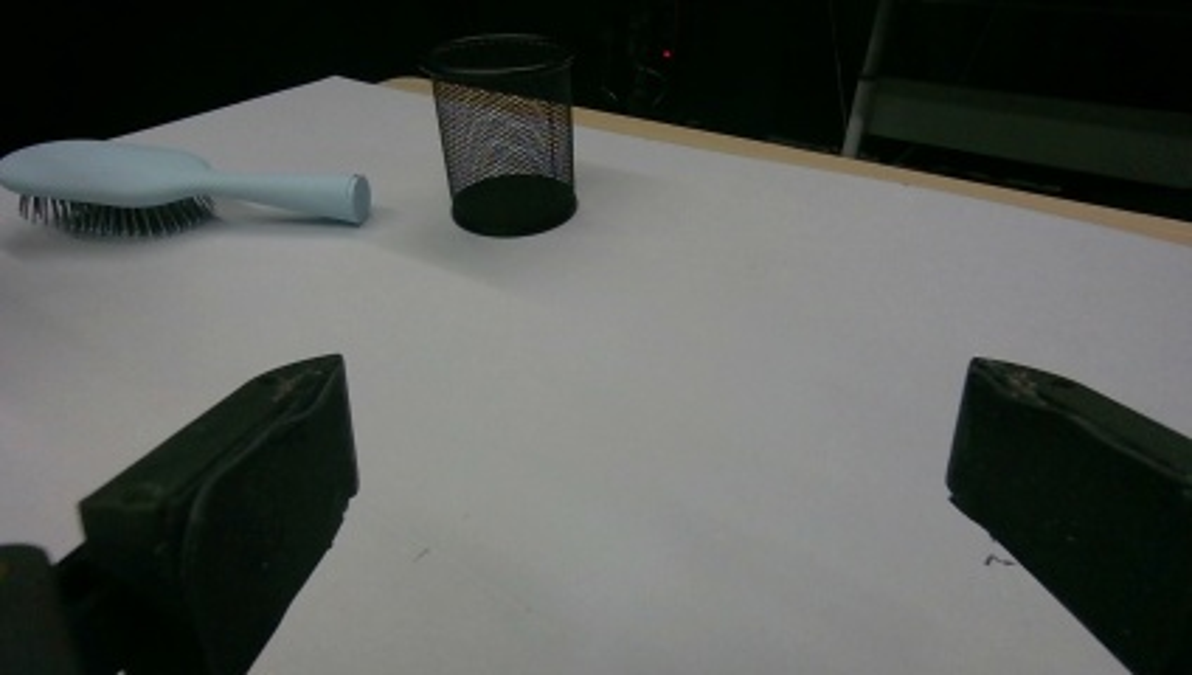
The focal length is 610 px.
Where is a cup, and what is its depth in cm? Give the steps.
Pixel: (504, 133)
Edge pixels: (443, 138), (572, 131)
Size in the image = √((572 - 443)² + (138 - 131)²) = 129 px
Real size ≈ 7.5 cm
Depth = focal length × real size / size in the image = 610 × 7.5 / 129 = 35.5 cm
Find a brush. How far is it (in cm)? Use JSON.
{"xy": [139, 181], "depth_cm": 36.3}
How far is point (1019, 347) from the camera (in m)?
0.282
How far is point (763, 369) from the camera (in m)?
0.274
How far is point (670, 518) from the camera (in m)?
0.213
